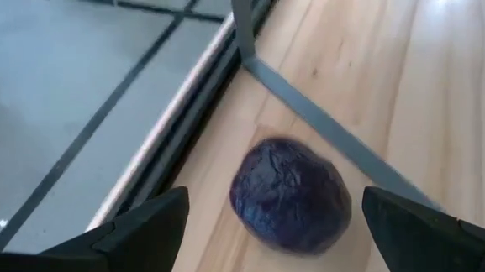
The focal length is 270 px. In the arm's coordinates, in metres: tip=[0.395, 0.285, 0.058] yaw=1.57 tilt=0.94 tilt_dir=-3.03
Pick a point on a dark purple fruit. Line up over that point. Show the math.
Dark purple fruit: at (291, 195)
Spot straight below the gripper: (280, 210)
Error right in the picture: about 0.005 m
Error up in the picture: about 0.006 m
Picture right, in the arm's axes = (cos(yaw), sin(yaw)) = (cos(1.57), sin(1.57)) = (0.001, 1.000)
Picture up, in the arm's axes = (-sin(yaw), cos(yaw)) = (-1.000, 0.001)
Move = error right * picture right + error up * picture up = 0.005 * (0.001, 1.000) + 0.006 * (-1.000, 0.001) = (-0.006, 0.005) m
Goal = tip + move = (0.395, 0.285) + (-0.006, 0.005) = (0.389, 0.290) m
Distance to move = sqrt((-0.006)^2 + 0.005^2) = 0.008 m
Already lined up (within 0.02 m)? 0.008 < 0.02, so yes
